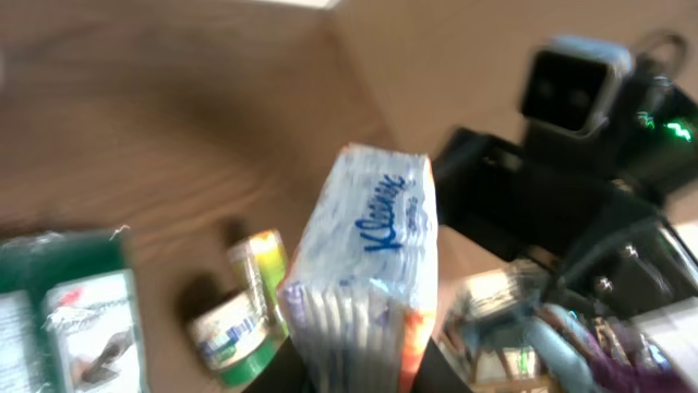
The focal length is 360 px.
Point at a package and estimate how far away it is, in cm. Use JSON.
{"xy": [357, 289], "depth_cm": 5.8}
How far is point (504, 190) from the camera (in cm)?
22.2
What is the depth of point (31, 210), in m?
0.324
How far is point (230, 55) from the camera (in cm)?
59.4
